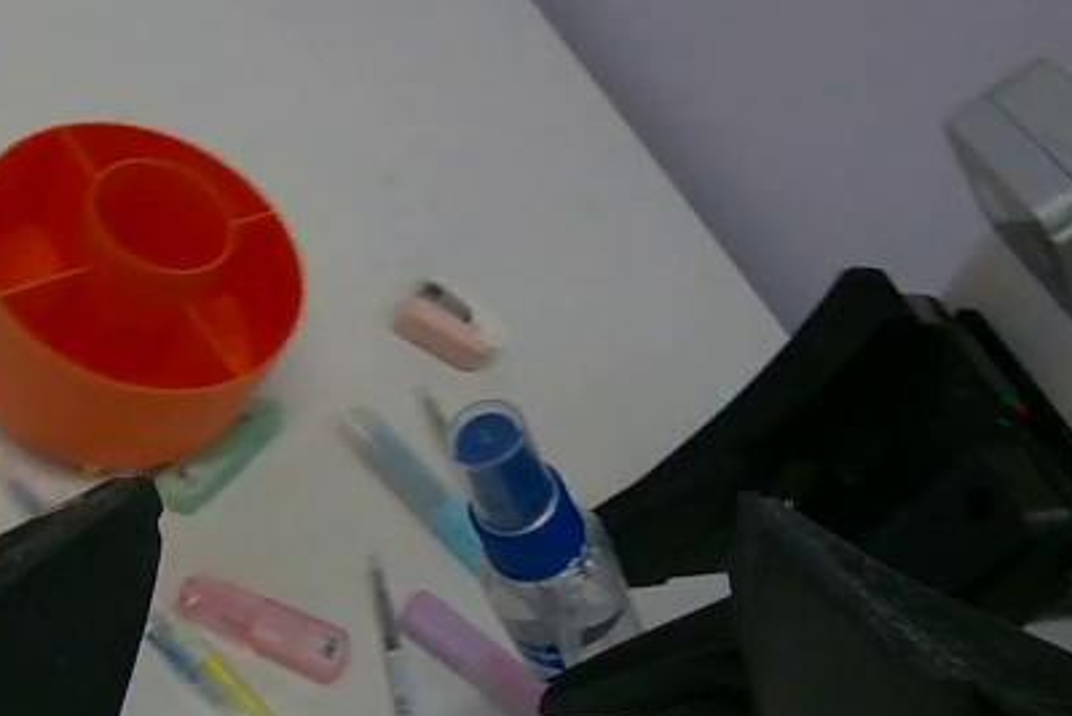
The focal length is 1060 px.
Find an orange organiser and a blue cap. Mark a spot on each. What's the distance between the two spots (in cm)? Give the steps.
Orange organiser: at (124, 304), depth ≈ 44.7 cm
Blue cap: at (523, 516), depth ≈ 22.1 cm
Gap in the image plane ≈ 17.2 cm
Depth gap = 44.7 − 22.1 = 22.6 cm
Distance = √(gap in the image plane² + depth gap²) = √(17.2² + 22.6²) = 28.4 cm
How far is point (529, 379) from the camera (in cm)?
68.4
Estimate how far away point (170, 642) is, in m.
0.470
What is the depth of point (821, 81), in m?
0.836
